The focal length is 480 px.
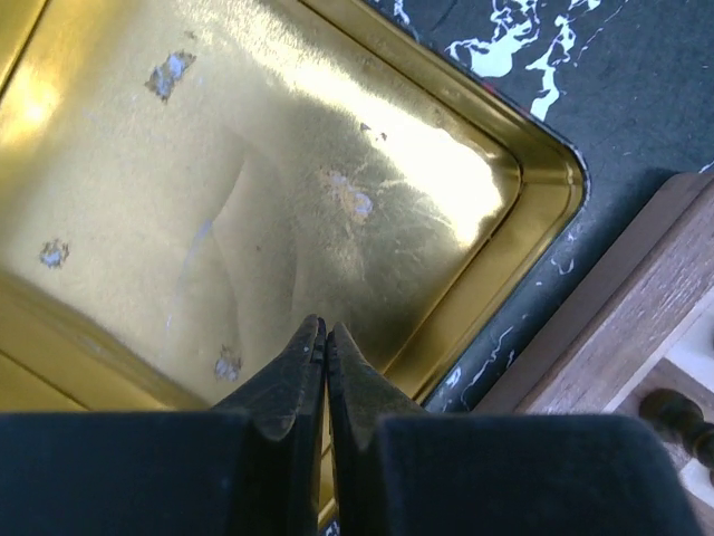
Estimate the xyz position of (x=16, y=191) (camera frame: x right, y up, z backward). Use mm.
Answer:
(-124, 28, -169)

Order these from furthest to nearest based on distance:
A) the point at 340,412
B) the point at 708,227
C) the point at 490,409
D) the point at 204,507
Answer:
the point at 490,409 > the point at 708,227 > the point at 340,412 > the point at 204,507

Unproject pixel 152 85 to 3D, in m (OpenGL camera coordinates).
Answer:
(-0.070, 0.063, -0.162)

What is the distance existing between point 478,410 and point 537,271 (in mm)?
54

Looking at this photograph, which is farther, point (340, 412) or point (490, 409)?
point (490, 409)

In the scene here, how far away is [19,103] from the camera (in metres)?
0.164

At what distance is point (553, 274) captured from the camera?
0.174m

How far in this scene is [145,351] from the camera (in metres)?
0.179

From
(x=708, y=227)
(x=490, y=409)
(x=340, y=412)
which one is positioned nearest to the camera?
(x=340, y=412)

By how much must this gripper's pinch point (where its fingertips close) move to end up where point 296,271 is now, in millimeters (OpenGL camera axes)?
(-12, 18, -22)

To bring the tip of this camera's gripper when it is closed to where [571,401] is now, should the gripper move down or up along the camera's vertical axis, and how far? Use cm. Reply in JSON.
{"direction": "down", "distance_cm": 2.3}

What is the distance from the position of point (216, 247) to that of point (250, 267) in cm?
1.4

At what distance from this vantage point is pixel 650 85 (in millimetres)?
163

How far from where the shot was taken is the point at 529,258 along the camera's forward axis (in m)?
0.164

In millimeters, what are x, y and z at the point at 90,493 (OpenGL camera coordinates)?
(-17, -14, -29)

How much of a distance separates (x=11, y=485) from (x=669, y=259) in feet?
0.544

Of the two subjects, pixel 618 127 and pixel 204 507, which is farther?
pixel 618 127

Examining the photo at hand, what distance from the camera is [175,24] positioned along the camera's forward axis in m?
0.159

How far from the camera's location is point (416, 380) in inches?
6.72

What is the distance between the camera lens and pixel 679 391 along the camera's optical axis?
0.154 meters

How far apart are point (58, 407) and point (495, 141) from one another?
0.184 m

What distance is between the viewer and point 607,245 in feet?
0.565

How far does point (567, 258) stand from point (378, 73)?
91mm

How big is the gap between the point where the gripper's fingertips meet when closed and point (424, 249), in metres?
0.047

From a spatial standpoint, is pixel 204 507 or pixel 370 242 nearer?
pixel 204 507

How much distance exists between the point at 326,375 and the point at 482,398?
0.100 m

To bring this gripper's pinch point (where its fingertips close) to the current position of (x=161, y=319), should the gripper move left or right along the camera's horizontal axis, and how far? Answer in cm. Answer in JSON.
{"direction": "left", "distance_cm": 6.3}
